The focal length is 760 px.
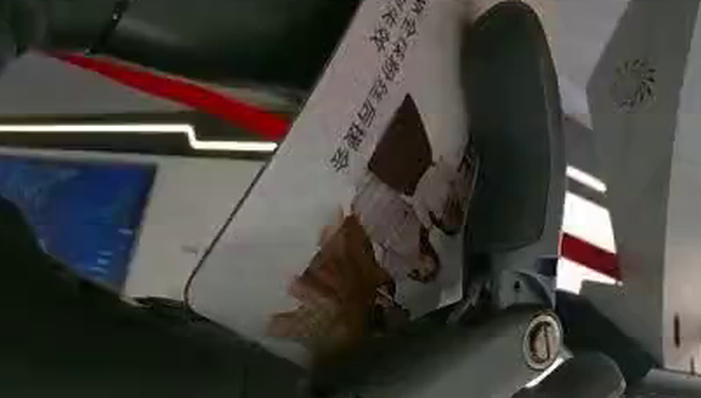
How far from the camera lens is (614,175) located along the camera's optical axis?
1.23 meters

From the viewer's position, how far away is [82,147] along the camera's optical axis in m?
5.91

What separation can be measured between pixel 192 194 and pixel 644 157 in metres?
4.11

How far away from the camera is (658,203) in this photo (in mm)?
1161

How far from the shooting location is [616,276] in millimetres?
1188

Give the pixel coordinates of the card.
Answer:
(361, 119)

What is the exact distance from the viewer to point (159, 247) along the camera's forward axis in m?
5.14

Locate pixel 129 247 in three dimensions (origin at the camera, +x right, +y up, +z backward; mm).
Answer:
(-1417, -311, -5326)

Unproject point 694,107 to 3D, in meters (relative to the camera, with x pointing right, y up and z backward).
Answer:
(0.588, 0.157, -1.212)

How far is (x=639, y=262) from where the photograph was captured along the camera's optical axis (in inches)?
45.72

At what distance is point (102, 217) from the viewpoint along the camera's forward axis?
5.52 meters

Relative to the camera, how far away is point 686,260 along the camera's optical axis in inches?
46.59
